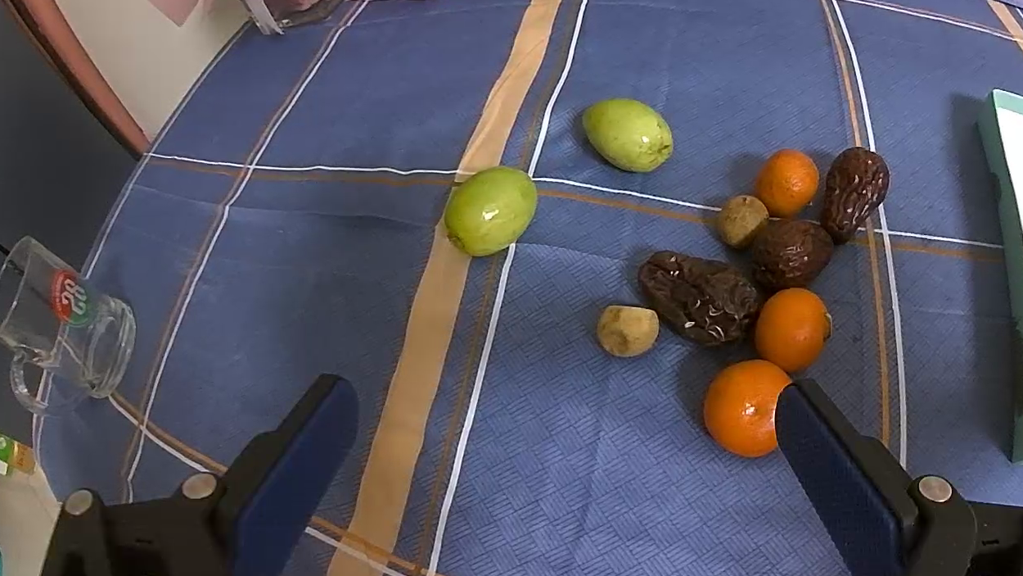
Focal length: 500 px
Tell me the width of the green fruit at (488,210) in the real world. 5.1cm
